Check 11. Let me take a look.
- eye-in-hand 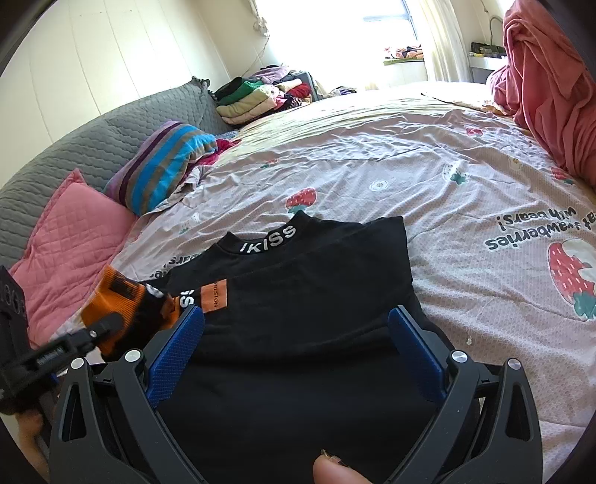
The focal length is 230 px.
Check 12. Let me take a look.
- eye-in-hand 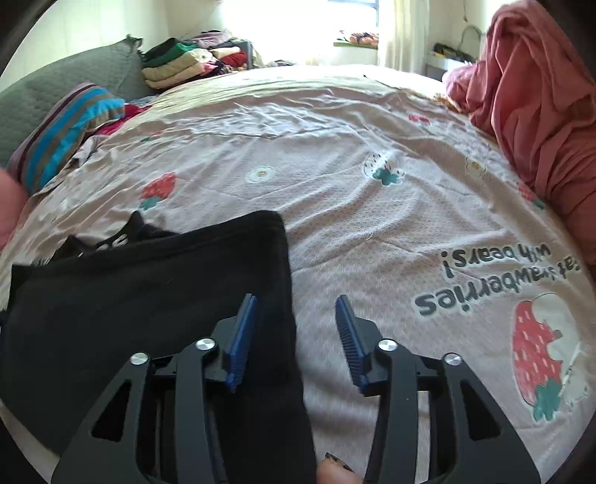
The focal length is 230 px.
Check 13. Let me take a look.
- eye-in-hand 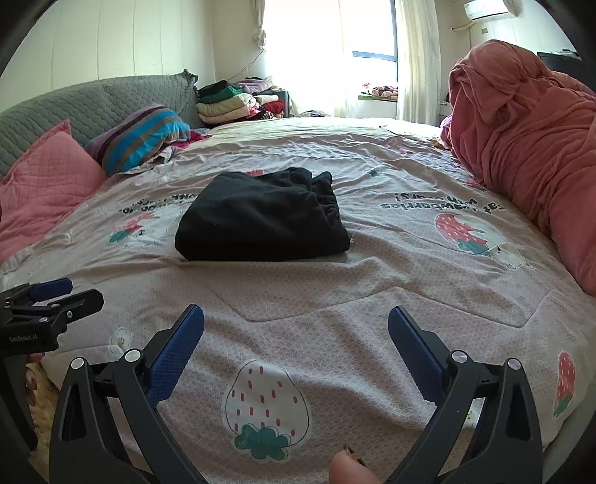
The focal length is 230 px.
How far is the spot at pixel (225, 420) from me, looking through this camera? 0.12 meters.
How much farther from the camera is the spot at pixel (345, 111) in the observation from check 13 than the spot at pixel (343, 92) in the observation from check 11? 0.56 meters.
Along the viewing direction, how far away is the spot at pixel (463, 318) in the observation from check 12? 0.13 meters.
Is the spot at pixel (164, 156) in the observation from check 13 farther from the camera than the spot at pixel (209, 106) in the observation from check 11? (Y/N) N.
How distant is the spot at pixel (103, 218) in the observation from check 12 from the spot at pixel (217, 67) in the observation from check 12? 1.72 meters.
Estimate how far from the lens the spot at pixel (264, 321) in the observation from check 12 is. 0.13 meters.
